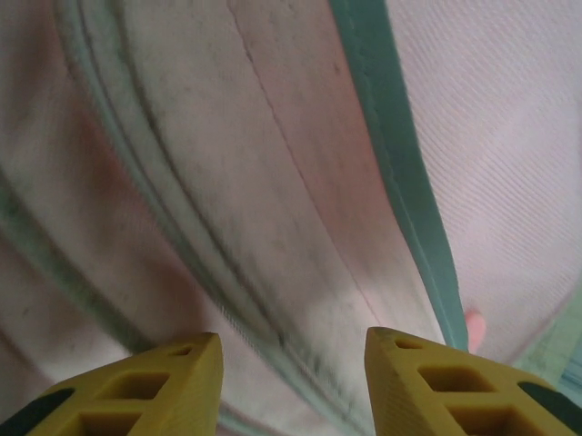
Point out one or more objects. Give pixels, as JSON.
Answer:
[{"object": "grey-green zip band", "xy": [400, 173]}]

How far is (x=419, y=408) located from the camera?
5.7cm

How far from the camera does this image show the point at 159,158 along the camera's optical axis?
0.253 ft

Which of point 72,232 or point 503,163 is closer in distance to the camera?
point 72,232

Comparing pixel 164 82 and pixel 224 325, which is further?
pixel 224 325

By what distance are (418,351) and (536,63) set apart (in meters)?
0.107

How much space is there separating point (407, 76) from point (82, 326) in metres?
0.108

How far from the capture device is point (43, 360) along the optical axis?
0.086 m

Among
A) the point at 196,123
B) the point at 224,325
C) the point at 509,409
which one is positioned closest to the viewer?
the point at 509,409

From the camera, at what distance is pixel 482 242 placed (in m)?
0.140

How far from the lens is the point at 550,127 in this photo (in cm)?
13.2

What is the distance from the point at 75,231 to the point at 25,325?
0.027 meters

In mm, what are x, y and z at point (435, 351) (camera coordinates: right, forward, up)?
(32, 75, -29)

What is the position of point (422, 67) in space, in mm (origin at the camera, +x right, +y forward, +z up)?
(39, 101, 43)

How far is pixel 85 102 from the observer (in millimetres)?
70

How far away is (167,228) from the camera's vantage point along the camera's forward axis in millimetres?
83

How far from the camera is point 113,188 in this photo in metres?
0.079

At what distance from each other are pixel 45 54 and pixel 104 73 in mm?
10
